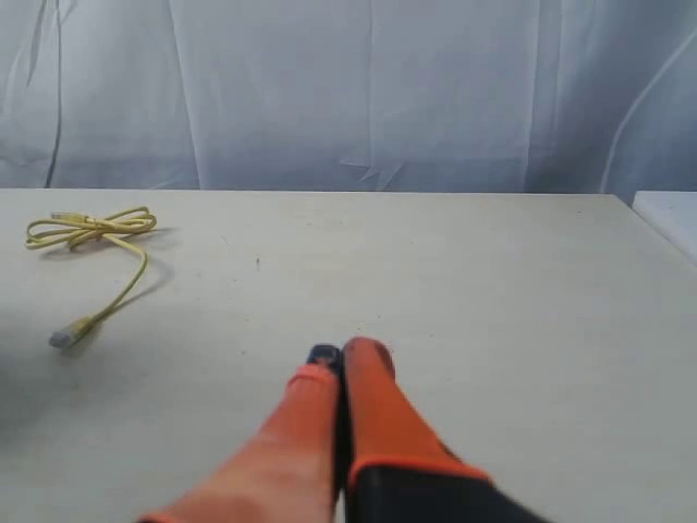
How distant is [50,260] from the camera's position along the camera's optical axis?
21.13 inches

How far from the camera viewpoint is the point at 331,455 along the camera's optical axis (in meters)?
0.077

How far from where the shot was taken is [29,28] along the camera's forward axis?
679 millimetres

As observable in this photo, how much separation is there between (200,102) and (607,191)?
580 mm

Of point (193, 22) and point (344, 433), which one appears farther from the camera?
point (193, 22)

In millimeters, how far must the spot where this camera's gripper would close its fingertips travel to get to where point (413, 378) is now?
290

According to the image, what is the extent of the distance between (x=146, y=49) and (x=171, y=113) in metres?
0.085

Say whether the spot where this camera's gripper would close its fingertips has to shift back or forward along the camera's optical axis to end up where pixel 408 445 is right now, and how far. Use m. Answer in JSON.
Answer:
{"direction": "back", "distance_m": 0.042}

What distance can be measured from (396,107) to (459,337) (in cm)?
37.7

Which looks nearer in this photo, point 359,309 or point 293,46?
point 359,309

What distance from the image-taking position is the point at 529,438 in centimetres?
35.2

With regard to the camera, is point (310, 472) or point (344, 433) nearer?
point (310, 472)

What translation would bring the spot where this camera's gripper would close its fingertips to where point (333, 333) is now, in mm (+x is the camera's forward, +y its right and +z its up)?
(321, -10, -46)

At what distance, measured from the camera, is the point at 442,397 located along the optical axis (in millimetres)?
381

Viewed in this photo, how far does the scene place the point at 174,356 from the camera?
0.416 metres

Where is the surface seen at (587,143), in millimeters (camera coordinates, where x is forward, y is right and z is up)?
(736, 327, 131)

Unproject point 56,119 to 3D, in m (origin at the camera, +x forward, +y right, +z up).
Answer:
(0.741, -0.398, 0.164)

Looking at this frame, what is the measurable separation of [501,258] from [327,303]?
0.192 m

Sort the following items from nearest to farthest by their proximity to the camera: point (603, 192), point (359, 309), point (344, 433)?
point (344, 433) < point (359, 309) < point (603, 192)

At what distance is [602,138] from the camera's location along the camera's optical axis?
733 millimetres

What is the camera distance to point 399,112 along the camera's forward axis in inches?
28.31

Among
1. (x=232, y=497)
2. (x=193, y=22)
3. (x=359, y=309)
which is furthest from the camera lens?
(x=193, y=22)

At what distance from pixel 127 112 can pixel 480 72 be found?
0.471 metres

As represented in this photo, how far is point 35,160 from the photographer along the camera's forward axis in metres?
0.775

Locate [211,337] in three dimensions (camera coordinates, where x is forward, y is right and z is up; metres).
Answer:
(0.437, -0.110, -0.079)

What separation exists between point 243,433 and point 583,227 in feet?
1.457

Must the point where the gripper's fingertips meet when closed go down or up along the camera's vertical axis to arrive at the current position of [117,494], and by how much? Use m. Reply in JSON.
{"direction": "down", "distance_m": 0.115}
